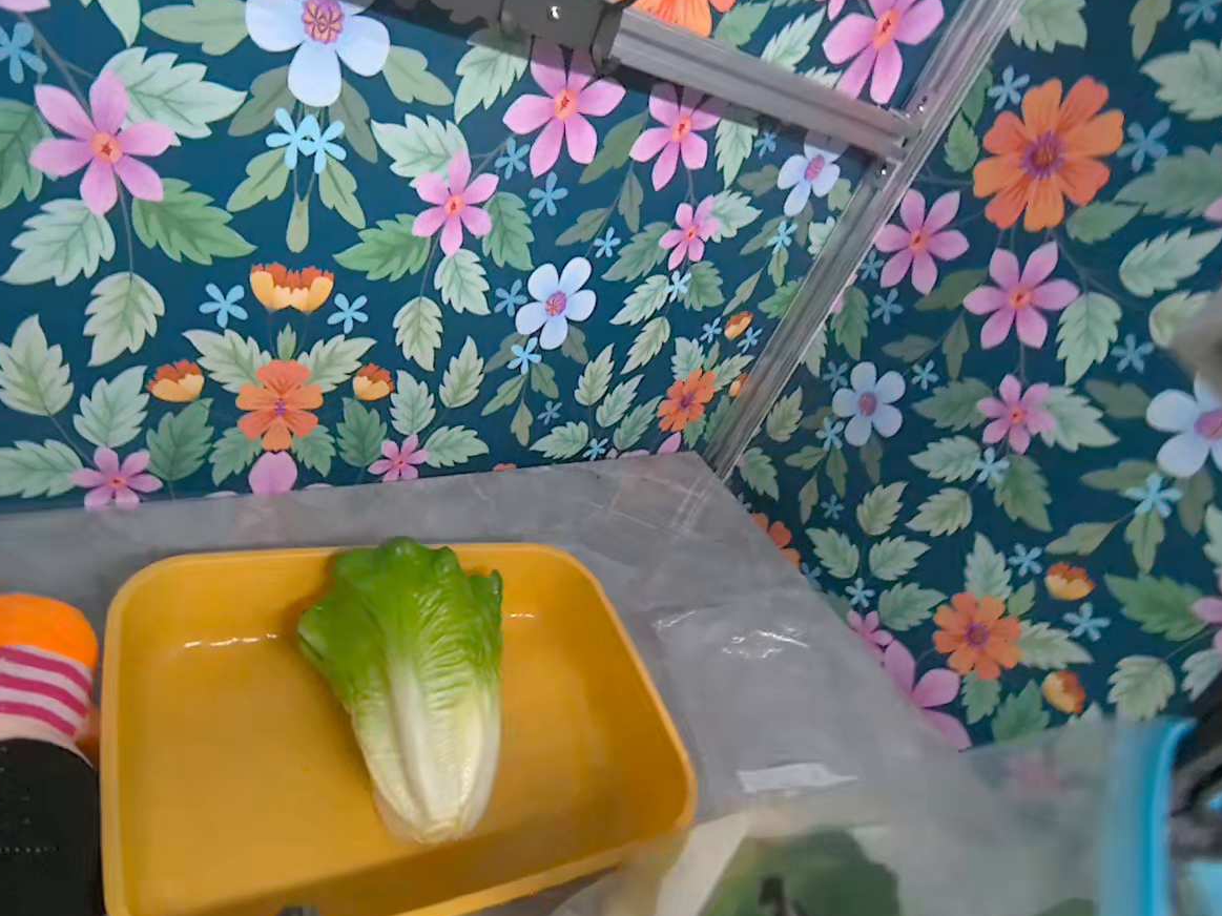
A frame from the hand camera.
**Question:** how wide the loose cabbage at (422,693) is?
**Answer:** 11.0 centimetres

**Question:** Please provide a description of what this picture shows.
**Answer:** A leafy green vegetable with a pale base lies in a yellow tray on a grey surface, in front of dark blue floral walls with a metal frame, while part of a transparent plastic bag is visible in the foreground.

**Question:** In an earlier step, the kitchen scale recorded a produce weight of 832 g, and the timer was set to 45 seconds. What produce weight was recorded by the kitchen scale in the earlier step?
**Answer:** The recorded produce weight was 832 g.

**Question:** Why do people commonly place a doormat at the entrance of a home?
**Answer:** A doormat allows people to wipe dirt and moisture from their shoes before entering.

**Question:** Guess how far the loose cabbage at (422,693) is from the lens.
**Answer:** 44.0 centimetres

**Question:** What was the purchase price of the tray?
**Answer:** The photo cannot tell.

